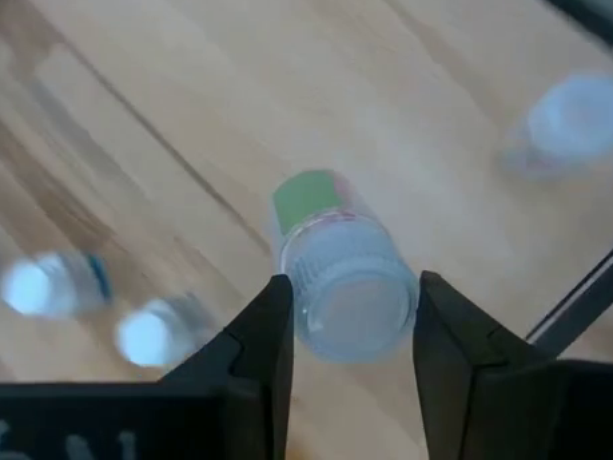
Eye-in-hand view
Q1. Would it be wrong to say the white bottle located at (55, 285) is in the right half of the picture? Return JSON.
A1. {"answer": "yes"}

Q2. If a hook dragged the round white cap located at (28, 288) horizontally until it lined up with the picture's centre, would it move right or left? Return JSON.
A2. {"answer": "right"}

